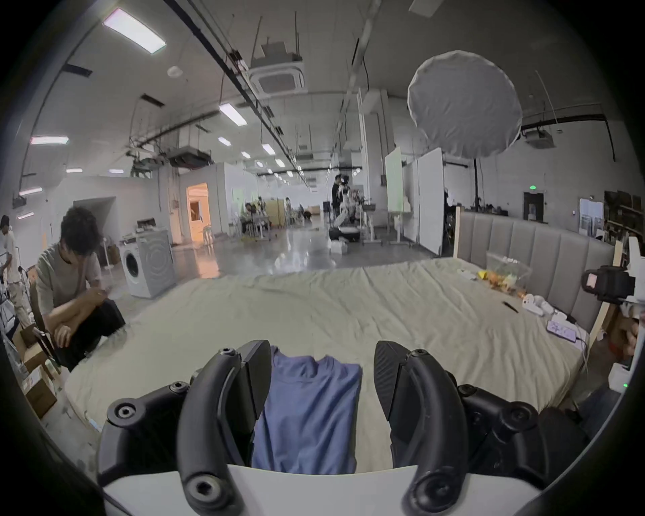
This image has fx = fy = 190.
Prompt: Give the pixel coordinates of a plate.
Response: I can't see the plate here.

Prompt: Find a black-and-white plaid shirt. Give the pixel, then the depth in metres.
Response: There isn't a black-and-white plaid shirt in this view.

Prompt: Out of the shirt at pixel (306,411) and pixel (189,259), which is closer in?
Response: the shirt at pixel (306,411)

